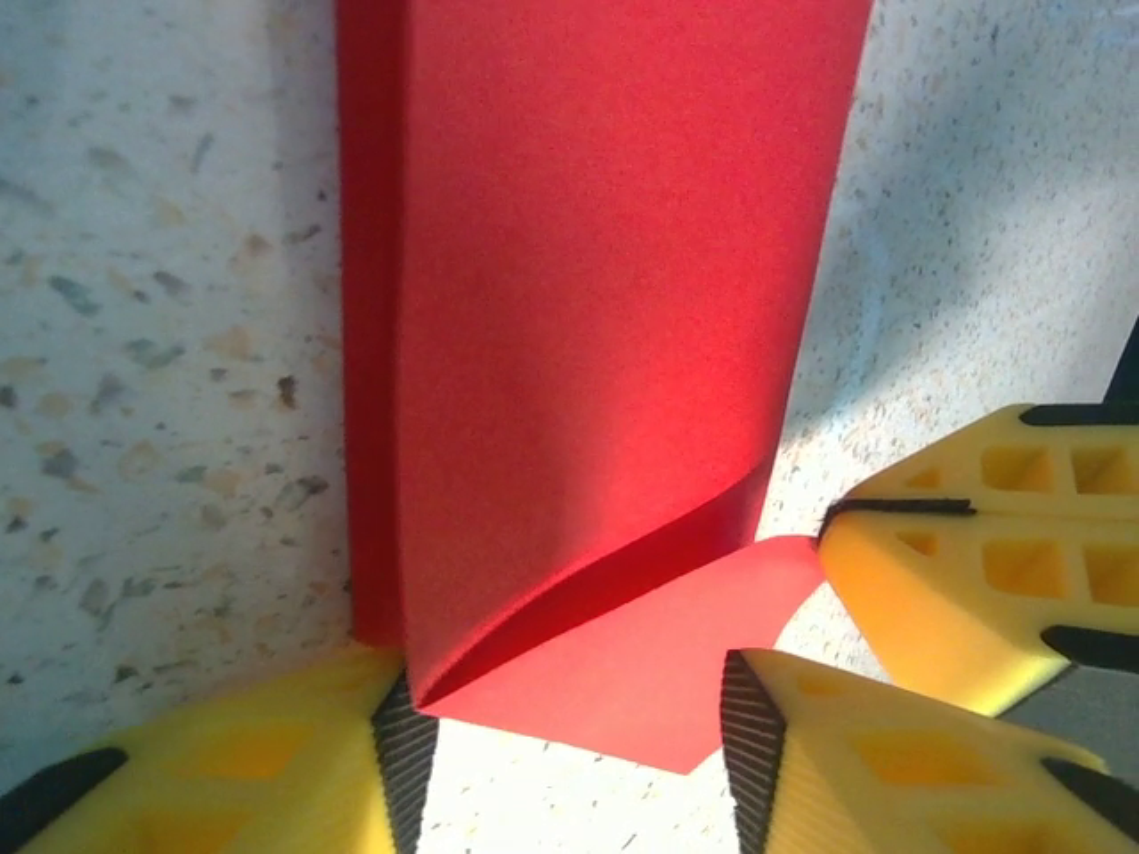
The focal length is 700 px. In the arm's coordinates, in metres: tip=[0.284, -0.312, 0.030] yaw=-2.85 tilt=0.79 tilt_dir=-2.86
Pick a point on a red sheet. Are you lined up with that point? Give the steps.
Red sheet: at (588, 182)
Where the gripper would land if it went straight down: (511, 627)
Error right in the image ≈ 0.018 m
Error up in the image ≈ 0.060 m
Image right, in the arm's axes = (cos(yaw), sin(yaw)) = (cos(-2.85), sin(-2.85)) = (-0.958, -0.287)
Image up, in the arm's axes = (-sin(yaw), cos(yaw)) = (0.287, -0.958)
Move = error right × image right + error up × image up = 0.018 × (-0.958, -0.287) + 0.060 × (0.287, -0.958) = (0.000, -0.063) m
Target = tip + move = (0.284, -0.312) + (0.000, -0.063) = (0.284, -0.375) m
Length of the move = √(0.000² + (-0.063)²) = 0.063 m
Lined up (within 0.02 m)? 0.063 ≥ 0.02, so no
